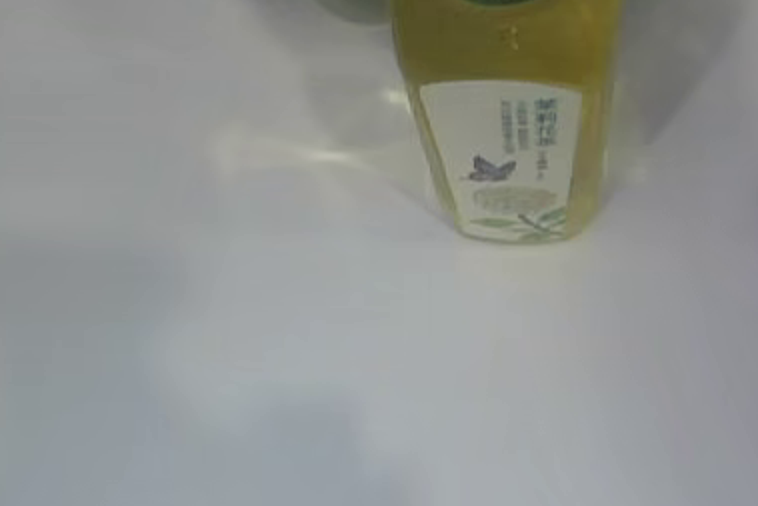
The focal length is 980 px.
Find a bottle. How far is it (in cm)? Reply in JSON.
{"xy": [503, 33], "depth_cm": 24.3}
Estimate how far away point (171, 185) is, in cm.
38.7
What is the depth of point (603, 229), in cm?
37.9
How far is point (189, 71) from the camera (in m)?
0.395
